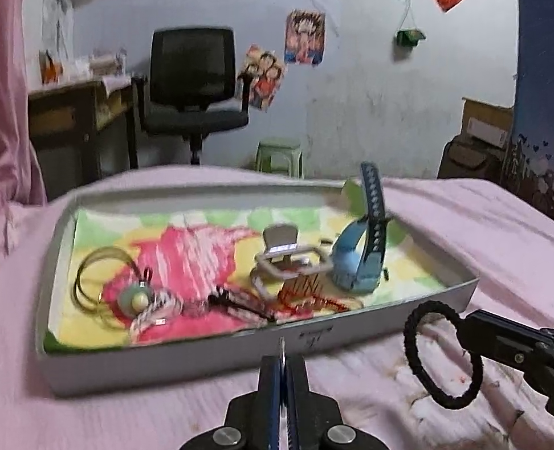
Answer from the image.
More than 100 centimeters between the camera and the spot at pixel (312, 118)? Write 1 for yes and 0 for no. 1
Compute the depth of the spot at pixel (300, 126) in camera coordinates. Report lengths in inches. 86.7 inches
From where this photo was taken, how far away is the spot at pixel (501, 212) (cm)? 55.4 centimeters
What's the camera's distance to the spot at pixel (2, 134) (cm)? 67.7 centimeters
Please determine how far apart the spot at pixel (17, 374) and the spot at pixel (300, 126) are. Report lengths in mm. 2190 millimeters
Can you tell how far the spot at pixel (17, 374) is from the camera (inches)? 6.3 inches
